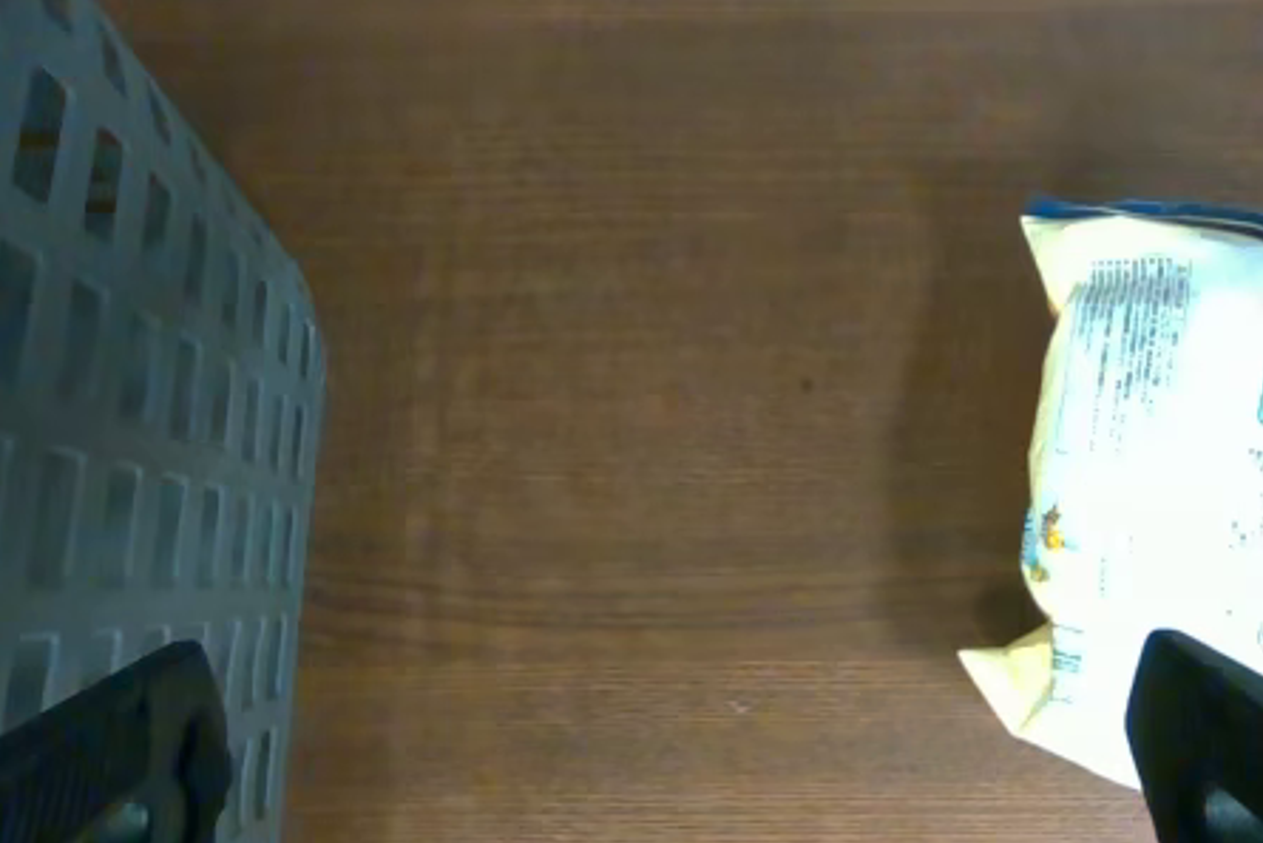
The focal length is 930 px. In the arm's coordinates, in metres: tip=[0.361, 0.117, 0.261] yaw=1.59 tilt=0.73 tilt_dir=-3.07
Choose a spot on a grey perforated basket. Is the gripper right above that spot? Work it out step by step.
Grey perforated basket: at (49, 350)
Spot straight below the gripper: (712, 636)
Error right in the image ≈ -0.130 m
Error up in the image ≈ 0.057 m
Image right, in the arm's axes = (cos(yaw), sin(yaw)) = (cos(1.59), sin(1.59)) = (-0.019, 1.000)
Image up, in the arm's axes = (-sin(yaw), cos(yaw)) = (-1.000, -0.019)
Move = error right × image right + error up × image up = -0.130 × (-0.019, 1.000) + 0.057 × (-1.000, -0.019) = (-0.055, -0.131) m
Goal = tip + move = (0.361, 0.117) + (-0.055, -0.131) = (0.306, -0.014) m
Length of the move = √((-0.055)² + (-0.131)²) = 0.142 m
Lined up (within 0.02 m)? 0.142 ≥ 0.02, so no
